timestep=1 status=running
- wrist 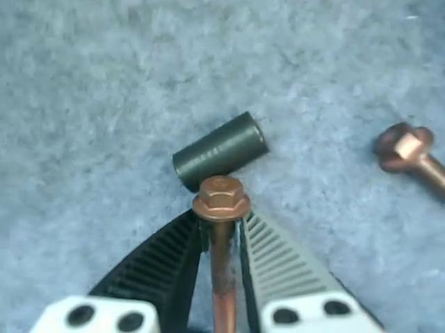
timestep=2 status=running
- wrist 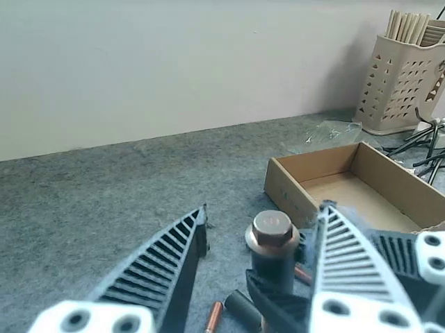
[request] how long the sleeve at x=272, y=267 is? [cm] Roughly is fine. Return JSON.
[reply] {"value_cm": 3}
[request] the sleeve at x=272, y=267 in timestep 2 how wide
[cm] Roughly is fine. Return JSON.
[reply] {"value_cm": 2}
